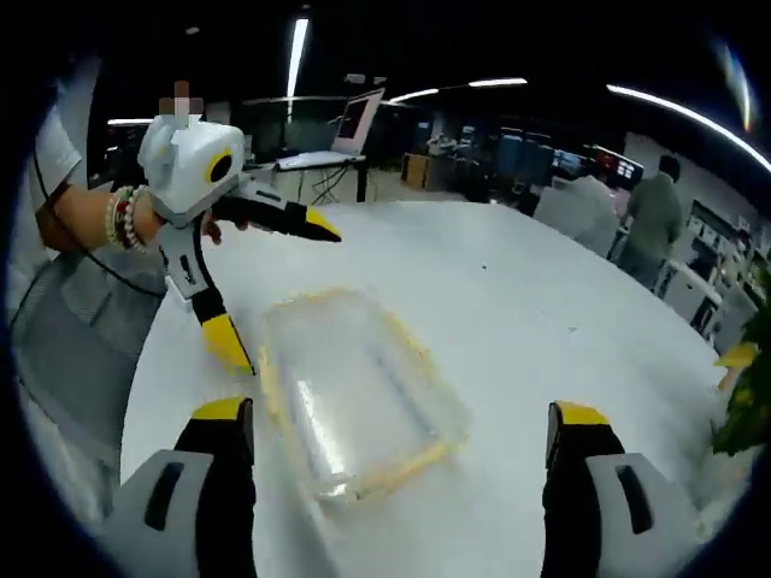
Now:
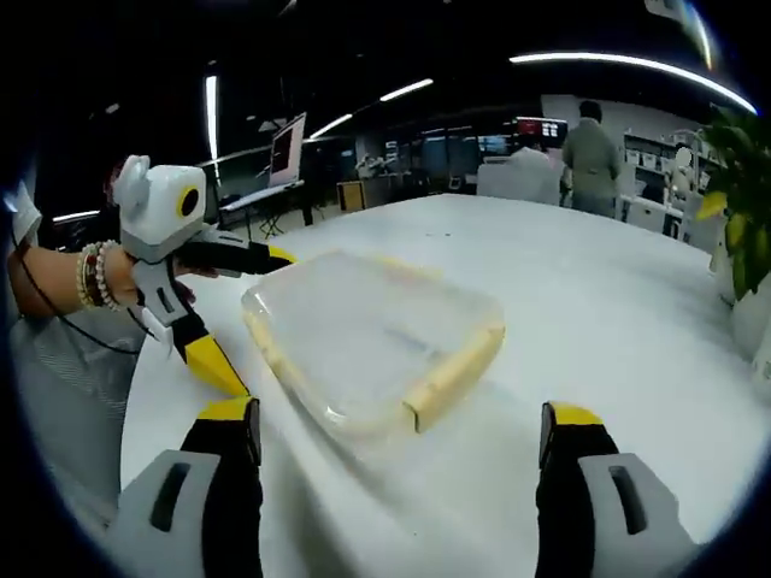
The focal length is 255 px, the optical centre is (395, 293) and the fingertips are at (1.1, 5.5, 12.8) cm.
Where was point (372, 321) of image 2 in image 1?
[375, 370]
